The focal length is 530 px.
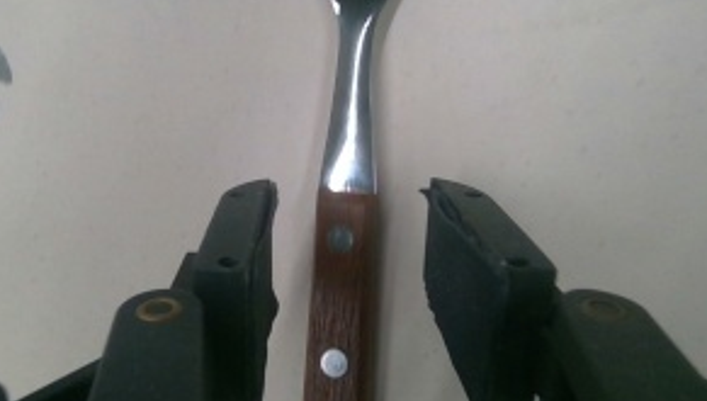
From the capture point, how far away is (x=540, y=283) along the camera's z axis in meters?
0.073

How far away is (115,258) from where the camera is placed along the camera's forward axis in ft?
0.455

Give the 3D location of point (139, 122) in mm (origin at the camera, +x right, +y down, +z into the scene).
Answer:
(-59, -21, 138)

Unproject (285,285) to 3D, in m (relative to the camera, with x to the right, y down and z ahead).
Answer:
(-0.017, 0.021, 0.130)

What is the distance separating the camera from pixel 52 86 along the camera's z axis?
0.471 feet

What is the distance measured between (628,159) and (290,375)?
0.090 m

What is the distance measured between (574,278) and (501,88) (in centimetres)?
4.4

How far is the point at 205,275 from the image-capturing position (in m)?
0.070

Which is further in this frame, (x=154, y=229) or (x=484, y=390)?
(x=154, y=229)

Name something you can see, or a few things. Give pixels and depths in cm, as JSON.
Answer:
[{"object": "fork", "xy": [353, 86], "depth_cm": 12.6}]

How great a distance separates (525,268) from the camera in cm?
7.3

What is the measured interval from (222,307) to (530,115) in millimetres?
83

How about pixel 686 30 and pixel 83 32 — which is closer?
pixel 686 30

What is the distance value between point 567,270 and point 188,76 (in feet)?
0.339

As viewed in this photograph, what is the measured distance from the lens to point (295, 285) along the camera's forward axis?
13.0cm

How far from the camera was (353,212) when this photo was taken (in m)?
0.107

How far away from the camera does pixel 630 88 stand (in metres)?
0.118
